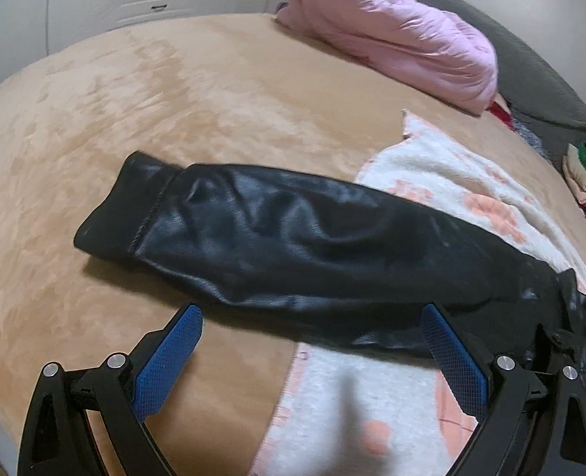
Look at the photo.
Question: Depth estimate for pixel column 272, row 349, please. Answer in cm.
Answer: 15.8 centimeters.

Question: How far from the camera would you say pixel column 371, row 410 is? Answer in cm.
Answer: 14.2 centimeters.

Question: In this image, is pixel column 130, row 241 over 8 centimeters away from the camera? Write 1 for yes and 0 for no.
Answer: 1

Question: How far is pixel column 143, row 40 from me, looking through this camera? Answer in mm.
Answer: 432 millimeters.

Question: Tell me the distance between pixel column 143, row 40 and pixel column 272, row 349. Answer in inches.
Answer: 27.1 inches.

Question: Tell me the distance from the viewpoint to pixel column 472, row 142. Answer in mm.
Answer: 551 millimeters.

